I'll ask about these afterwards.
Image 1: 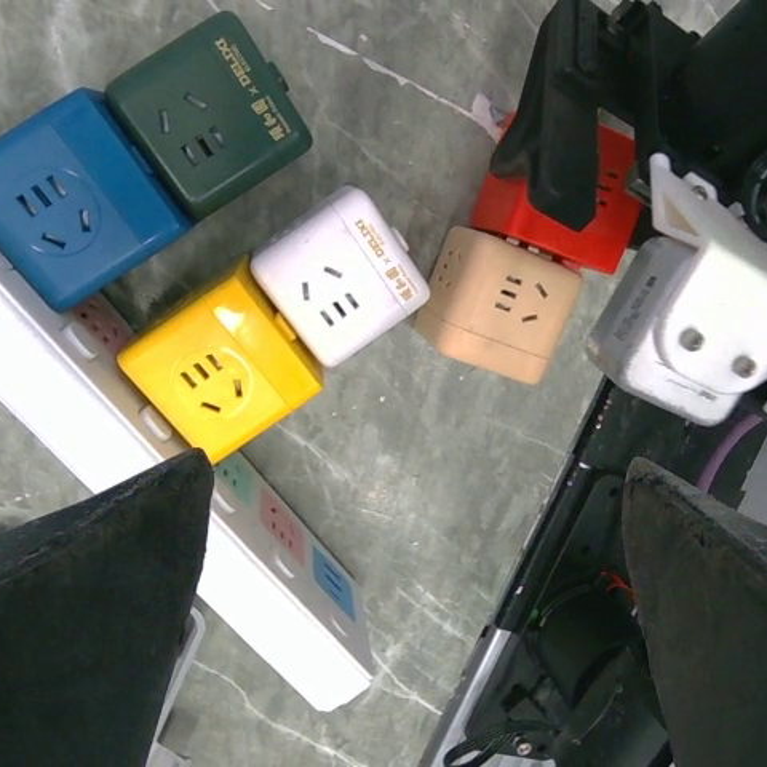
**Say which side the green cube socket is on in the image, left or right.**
Left

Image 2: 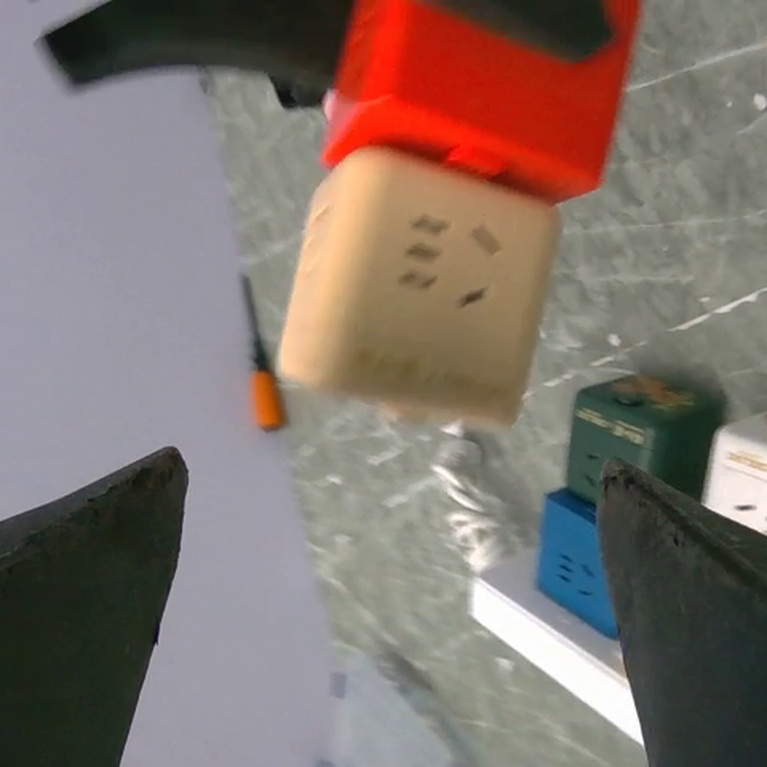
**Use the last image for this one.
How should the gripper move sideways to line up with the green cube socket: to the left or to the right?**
Right

